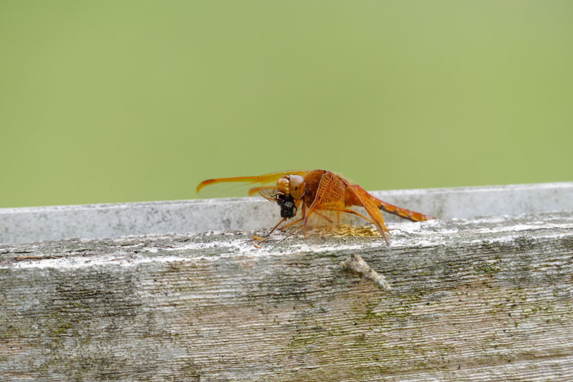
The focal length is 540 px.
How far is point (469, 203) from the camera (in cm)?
15.8
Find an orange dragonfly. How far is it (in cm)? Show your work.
Position in the image: (317, 197)
Edge pixels: (202, 182), (432, 217)
Size in pixels = sqrt((432 - 202)^2 + (217 - 182)^2) = 233 px
Actual size ≈ 5.2 cm
Depth = focal length * actual size / size in pixels = 540 * 5.2 / 233 = 12.1 cm
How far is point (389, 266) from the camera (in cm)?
10.2
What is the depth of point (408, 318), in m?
0.104
